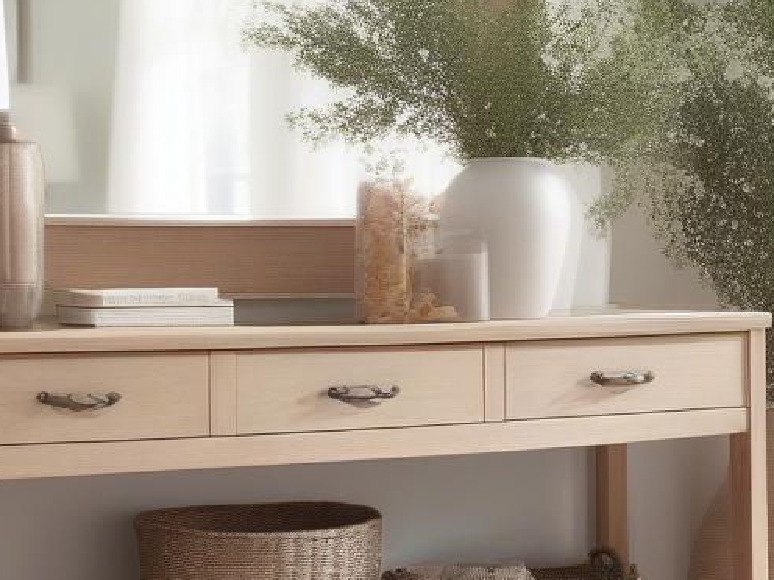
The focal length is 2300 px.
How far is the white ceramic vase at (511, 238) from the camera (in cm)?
337.5
